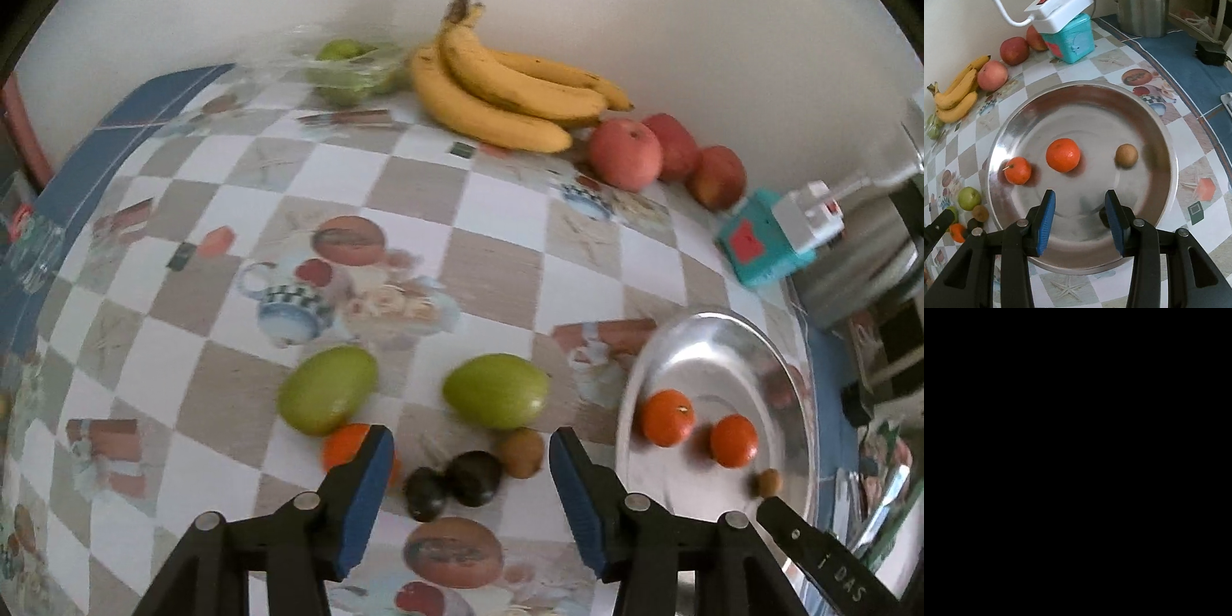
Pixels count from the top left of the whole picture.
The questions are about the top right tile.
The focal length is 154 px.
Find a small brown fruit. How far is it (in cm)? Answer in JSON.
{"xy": [1126, 155], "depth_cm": 15.6}
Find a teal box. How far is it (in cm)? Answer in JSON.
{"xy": [1072, 42], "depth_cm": 20.7}
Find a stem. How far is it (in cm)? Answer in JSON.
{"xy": [1008, 167], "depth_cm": 17.6}
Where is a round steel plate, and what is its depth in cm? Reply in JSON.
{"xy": [1080, 100], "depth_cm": 20.2}
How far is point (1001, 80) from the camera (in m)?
0.26
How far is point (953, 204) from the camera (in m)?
0.23
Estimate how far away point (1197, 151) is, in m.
0.15
